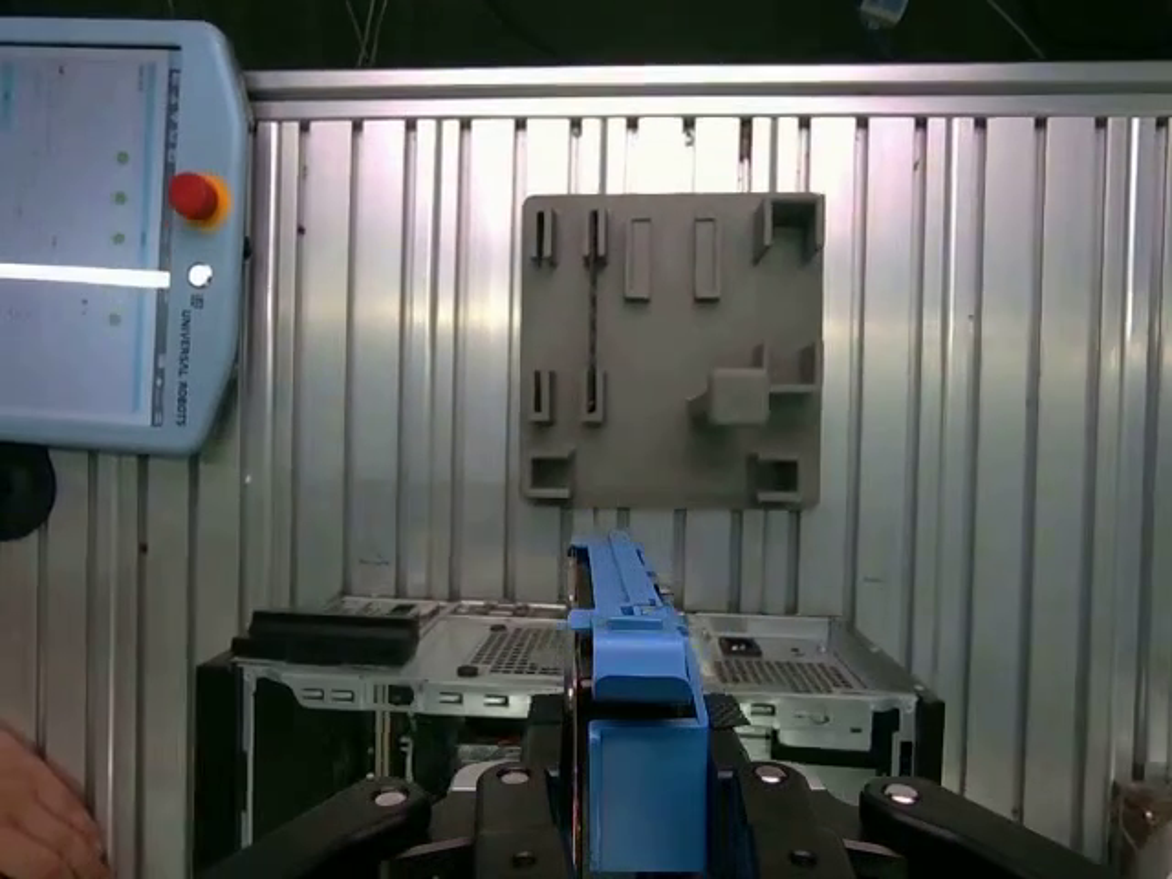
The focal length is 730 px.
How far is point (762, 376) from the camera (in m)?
0.36
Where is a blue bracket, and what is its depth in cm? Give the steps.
Pixel: (649, 751)
Endpoints: (596, 708), (702, 699)
Size in the image = √((702 − 596)² + (708 − 699)²) = 106 px
Physical size ≈ 1.9 cm
Depth = focal length × physical size / size in the image = 730 × 1.9 / 106 = 13.1 cm
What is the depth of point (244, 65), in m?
1.41
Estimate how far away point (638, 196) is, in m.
0.50
